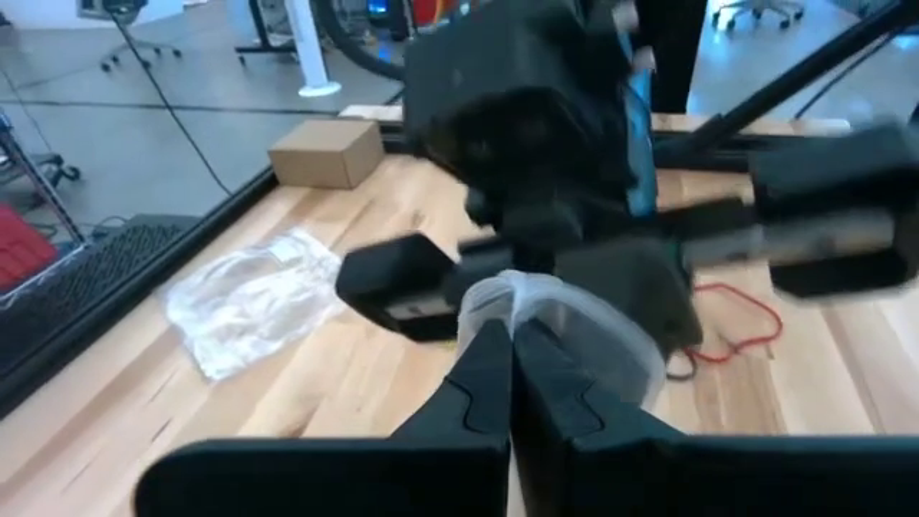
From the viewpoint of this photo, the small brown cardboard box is 56.3cm away.
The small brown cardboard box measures 14.3cm across.
